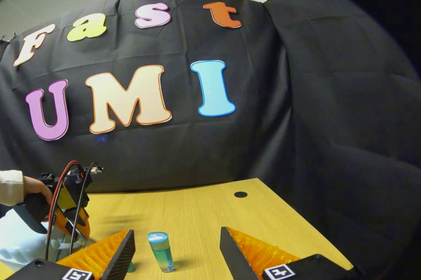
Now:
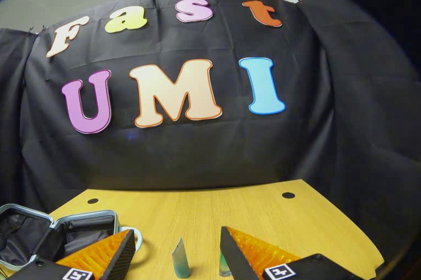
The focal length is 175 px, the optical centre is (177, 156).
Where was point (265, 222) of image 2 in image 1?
[213, 221]
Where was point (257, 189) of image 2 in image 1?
[210, 189]
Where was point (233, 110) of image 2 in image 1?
[184, 113]
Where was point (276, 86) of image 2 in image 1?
[226, 88]
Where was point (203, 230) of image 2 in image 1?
[157, 229]
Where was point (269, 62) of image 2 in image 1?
[221, 65]
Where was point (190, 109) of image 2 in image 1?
[140, 115]
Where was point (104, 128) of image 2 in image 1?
[63, 135]
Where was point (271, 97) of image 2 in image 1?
[221, 99]
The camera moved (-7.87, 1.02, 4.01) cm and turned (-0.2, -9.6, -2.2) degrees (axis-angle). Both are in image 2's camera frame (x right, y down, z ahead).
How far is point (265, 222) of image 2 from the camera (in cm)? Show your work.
In image 1: (213, 221)
Lens distortion: too large to triangulate
Estimated depth ≈ 45.9 cm
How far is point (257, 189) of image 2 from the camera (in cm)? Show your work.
In image 1: (210, 189)
Lens distortion: too large to triangulate
Estimated depth ≈ 68.0 cm
